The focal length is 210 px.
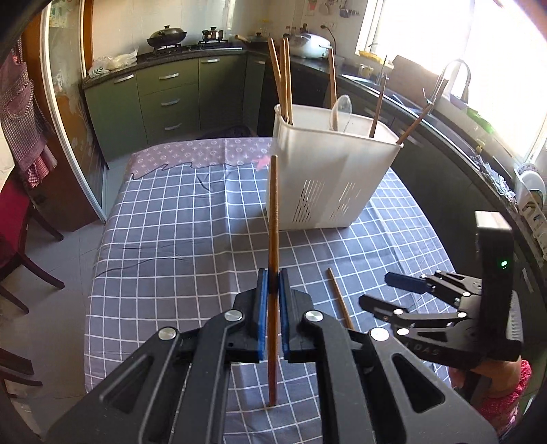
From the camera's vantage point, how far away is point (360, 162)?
204 millimetres

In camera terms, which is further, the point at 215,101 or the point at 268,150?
the point at 215,101

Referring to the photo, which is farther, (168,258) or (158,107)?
(158,107)

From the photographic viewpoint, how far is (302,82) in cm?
98.8

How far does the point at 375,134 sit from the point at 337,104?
0.07m

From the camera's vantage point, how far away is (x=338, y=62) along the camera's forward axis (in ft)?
3.83

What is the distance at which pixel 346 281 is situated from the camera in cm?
25.7

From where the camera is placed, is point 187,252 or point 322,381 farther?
point 187,252

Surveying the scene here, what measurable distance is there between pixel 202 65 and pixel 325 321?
170.4cm

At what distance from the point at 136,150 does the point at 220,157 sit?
1502mm

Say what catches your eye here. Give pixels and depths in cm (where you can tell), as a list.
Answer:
- white slotted utensil holder [328, 178]: 22.0 cm
- long brown chopstick [273, 212]: 12.7 cm
- dark counter [444, 136]

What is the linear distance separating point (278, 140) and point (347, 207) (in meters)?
0.14

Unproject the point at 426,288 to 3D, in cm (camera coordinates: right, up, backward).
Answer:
(16.9, -7.0, -17.5)

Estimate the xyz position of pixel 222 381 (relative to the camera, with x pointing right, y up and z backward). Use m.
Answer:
(-0.015, -0.048, -0.049)

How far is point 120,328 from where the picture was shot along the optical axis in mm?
176

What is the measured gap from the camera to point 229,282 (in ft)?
0.78

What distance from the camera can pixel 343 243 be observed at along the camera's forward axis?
29.3 centimetres

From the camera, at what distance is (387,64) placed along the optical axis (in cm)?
91.8
